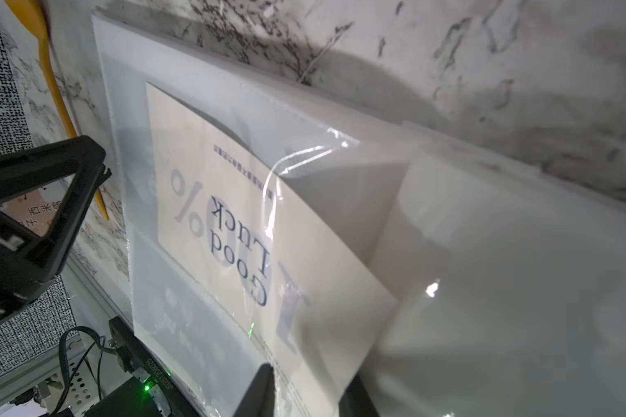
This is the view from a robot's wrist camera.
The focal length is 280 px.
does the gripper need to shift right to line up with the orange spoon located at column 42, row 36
no
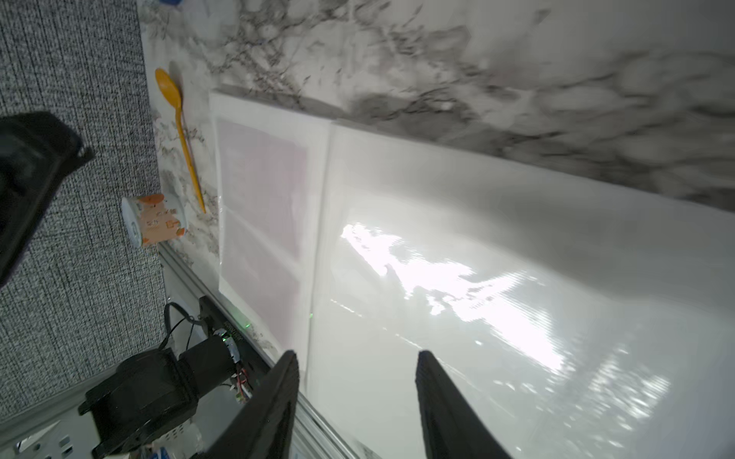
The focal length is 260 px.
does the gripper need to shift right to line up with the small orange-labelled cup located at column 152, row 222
no
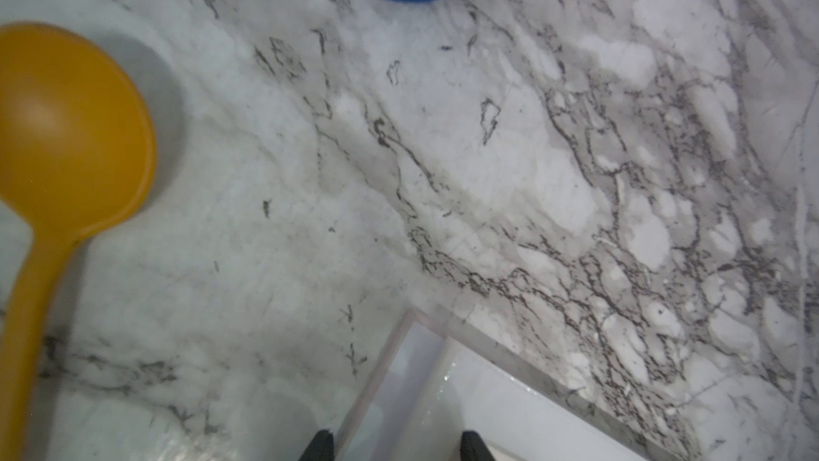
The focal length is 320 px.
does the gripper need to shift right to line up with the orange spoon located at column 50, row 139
no
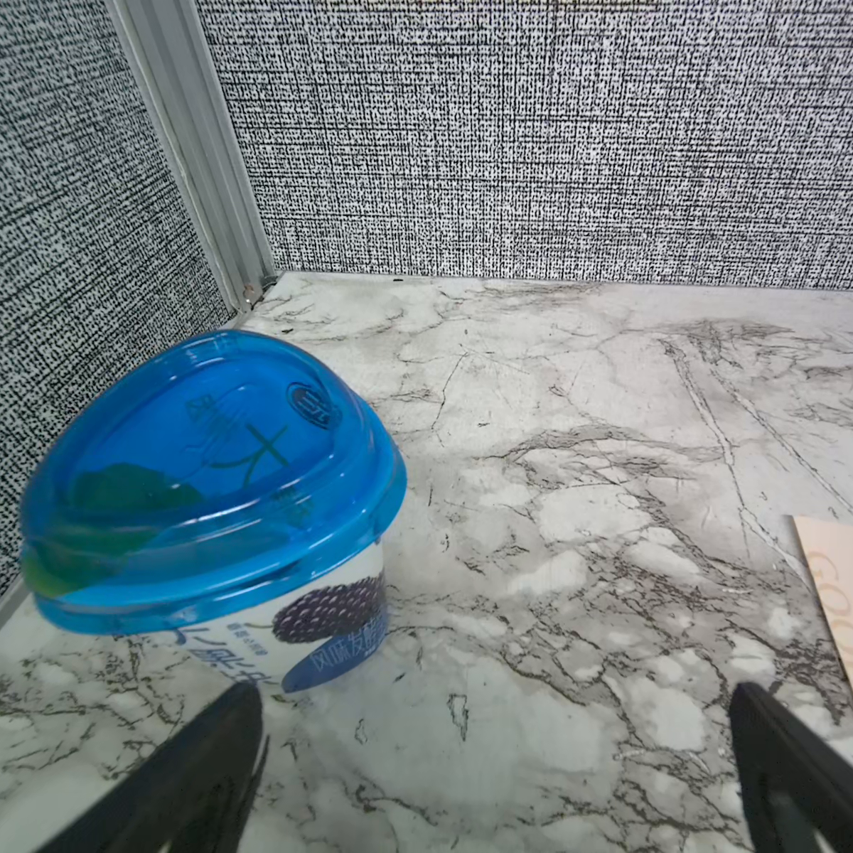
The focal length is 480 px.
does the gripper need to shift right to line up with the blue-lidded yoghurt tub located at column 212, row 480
no
